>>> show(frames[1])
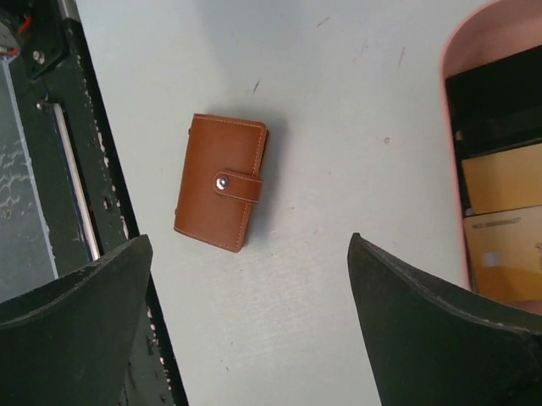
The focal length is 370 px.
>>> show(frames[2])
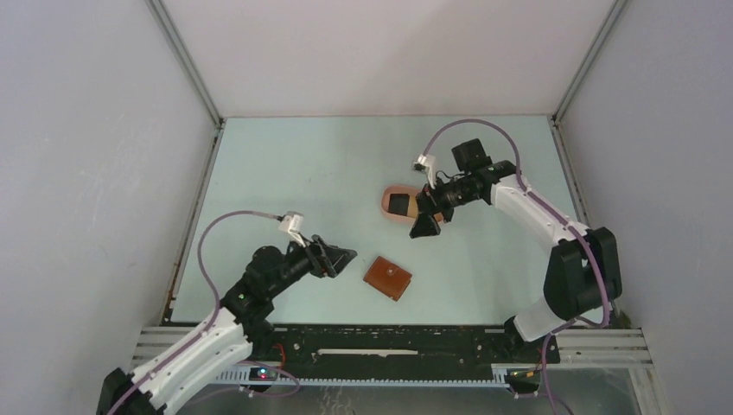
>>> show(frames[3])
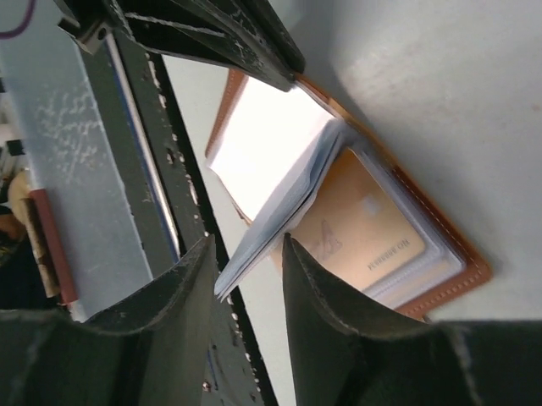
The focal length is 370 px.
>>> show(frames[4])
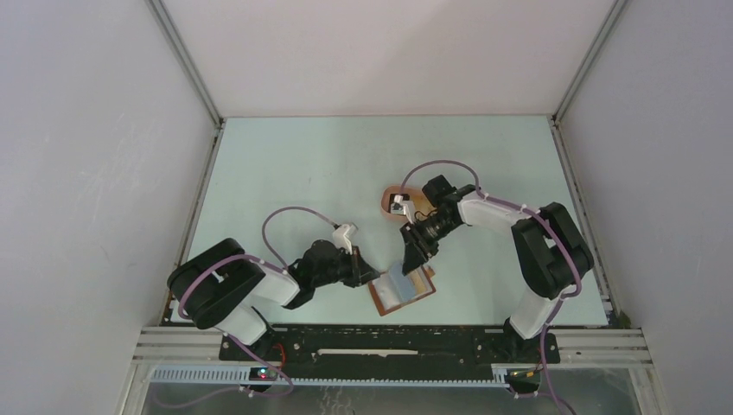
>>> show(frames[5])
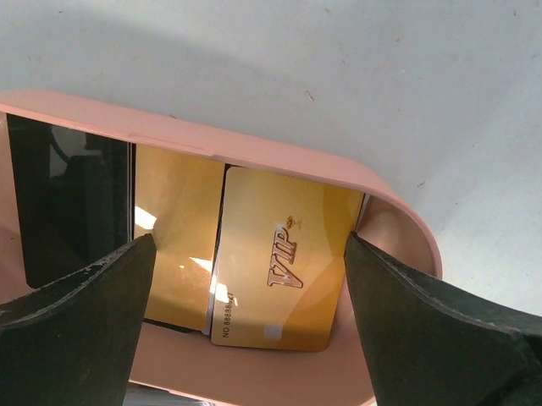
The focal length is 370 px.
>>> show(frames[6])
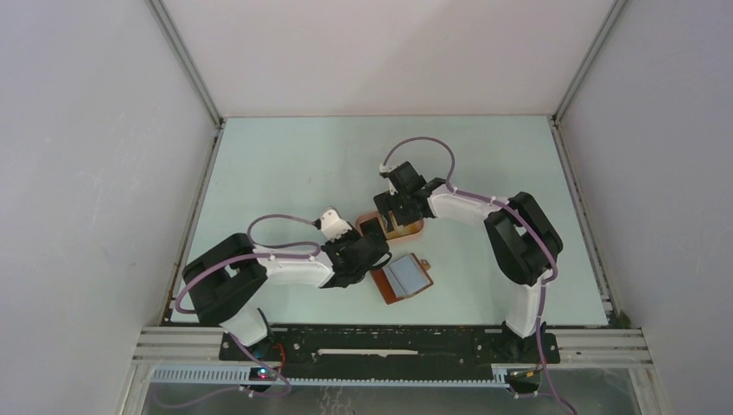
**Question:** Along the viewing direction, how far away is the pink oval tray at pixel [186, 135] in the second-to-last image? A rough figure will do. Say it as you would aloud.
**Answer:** Twelve centimetres.

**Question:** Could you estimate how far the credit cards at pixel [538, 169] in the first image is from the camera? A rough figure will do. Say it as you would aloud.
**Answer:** Twenty-two centimetres.

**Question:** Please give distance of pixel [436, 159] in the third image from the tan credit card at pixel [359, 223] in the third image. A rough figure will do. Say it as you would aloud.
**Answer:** Four centimetres.

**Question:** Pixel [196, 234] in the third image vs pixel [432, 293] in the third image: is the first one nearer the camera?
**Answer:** No.

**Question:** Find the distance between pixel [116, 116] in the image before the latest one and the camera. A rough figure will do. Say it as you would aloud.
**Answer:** Thirteen centimetres.

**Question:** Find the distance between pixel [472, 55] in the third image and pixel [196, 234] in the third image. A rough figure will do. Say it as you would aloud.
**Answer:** Twenty-two centimetres.

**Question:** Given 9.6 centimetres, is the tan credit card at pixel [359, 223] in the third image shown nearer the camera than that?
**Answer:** No.

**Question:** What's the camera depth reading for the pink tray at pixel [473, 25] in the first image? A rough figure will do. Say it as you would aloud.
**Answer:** Twenty-one centimetres.

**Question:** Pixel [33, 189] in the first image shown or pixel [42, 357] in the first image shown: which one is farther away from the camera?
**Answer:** Pixel [33, 189] in the first image shown.

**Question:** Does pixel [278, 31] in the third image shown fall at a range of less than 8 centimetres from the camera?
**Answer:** No.

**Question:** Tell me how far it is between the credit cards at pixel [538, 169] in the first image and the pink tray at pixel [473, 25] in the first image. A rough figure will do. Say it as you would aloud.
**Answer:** Nine centimetres.

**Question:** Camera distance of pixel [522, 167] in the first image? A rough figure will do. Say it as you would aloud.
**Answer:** Twenty-two centimetres.

